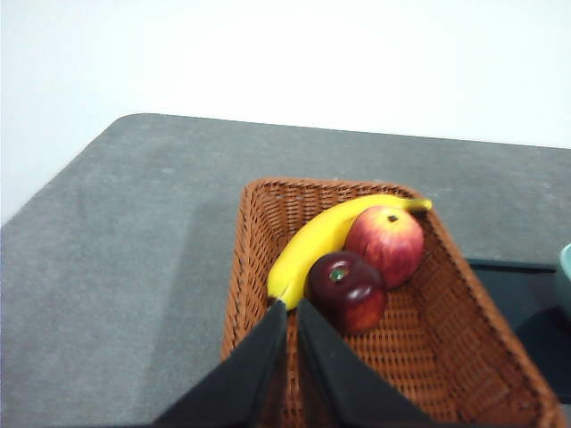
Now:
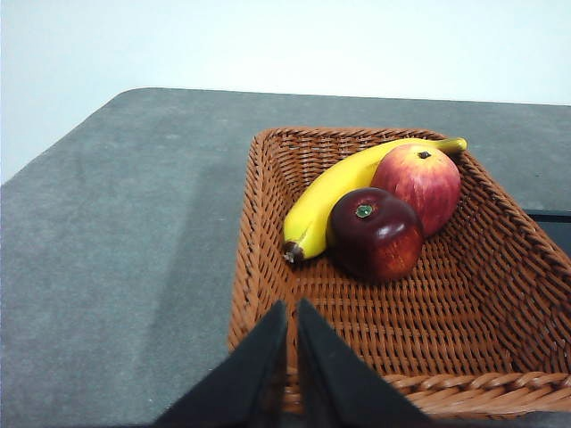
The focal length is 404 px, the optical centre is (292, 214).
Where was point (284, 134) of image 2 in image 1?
[271, 184]
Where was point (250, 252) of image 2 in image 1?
[237, 313]
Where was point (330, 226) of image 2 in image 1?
[308, 284]
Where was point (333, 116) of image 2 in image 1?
[319, 151]
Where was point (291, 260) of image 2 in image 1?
hidden
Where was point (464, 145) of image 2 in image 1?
[429, 206]
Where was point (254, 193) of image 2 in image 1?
[242, 251]
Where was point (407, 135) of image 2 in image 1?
[382, 189]
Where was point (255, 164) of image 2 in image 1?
[244, 219]
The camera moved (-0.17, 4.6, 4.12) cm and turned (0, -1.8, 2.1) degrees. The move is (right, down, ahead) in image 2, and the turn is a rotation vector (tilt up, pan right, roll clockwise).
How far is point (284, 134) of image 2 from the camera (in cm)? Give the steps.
Match in image 1: (271, 184)
Lens distortion: small
With the camera's turn undone = (271, 184) rotated by (0, 1.8, -2.1) degrees = (283, 185)
Parallax in y = 185 − 134 = 51 px
Pixels from centre = 185 − 214 = -29 px
Depth = (focal length × move down − pixels from centre × move ahead) / parallax = (404 × 4.6 − (-29) × 4.12) / 51 = (1858.4 − (-119.48)) / 51 = 1977.88 / 51 = 38.8 cm
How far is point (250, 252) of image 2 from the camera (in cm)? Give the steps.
Match in image 1: (237, 313)
Lens distortion: small
With the camera's turn undone = (237, 313) rotated by (0, 1.8, -2.1) degrees = (254, 314)
Parallax in y = 314 − 252 = 62 px
Pixels from centre = 314 − 214 = 100 px
Depth = (focal length × move down − pixels from centre × move ahead) / parallax = (404 × 4.6 − 100 × 4.12) / 62 = (1858.4 − 412) / 62 = 1446.4 / 62 = 23.3 cm
